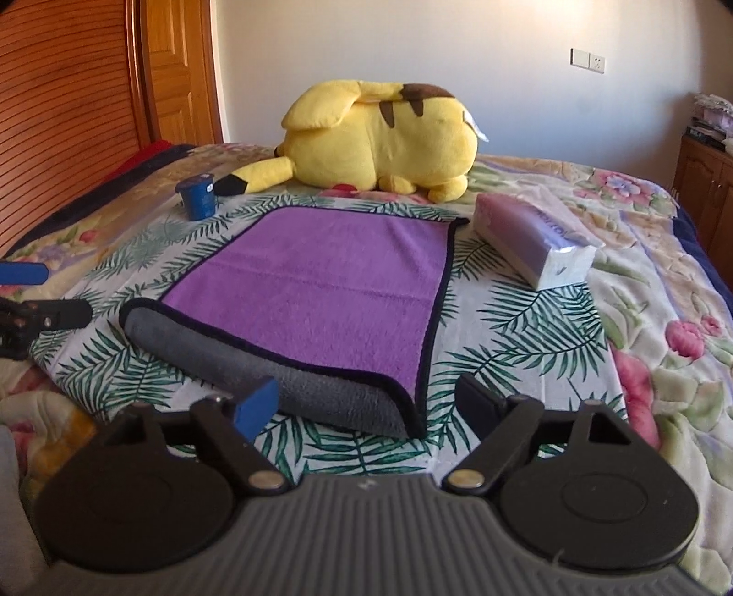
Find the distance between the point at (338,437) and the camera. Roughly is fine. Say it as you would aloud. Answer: Twenty-one centimetres
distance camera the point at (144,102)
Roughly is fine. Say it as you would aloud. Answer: Seventy centimetres
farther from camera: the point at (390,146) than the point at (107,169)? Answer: No
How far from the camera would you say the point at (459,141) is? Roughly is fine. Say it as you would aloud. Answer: Fifty-three centimetres
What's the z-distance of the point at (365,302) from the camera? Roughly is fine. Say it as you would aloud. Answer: Thirty-two centimetres
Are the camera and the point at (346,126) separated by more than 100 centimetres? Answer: No
